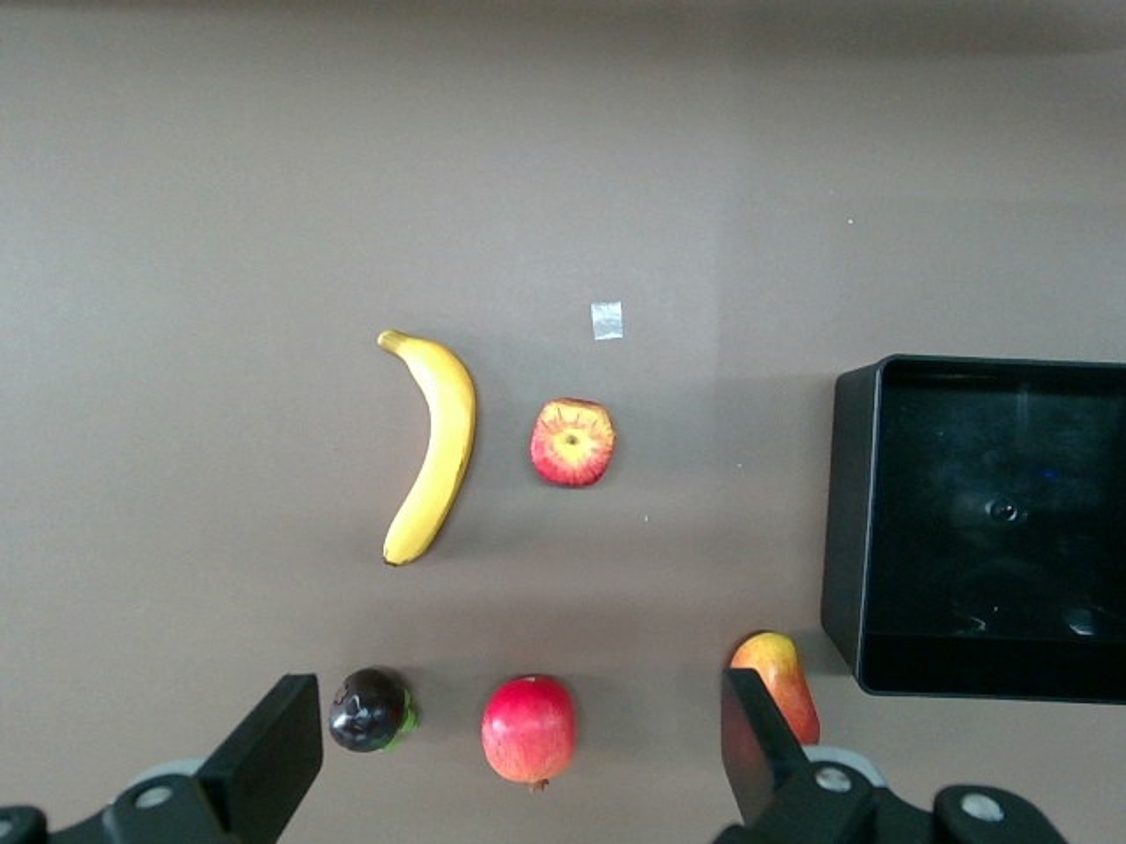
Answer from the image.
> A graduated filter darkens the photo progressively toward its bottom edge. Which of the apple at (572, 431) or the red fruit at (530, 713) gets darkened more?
The red fruit.
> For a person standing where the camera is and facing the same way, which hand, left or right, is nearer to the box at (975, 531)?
Right.
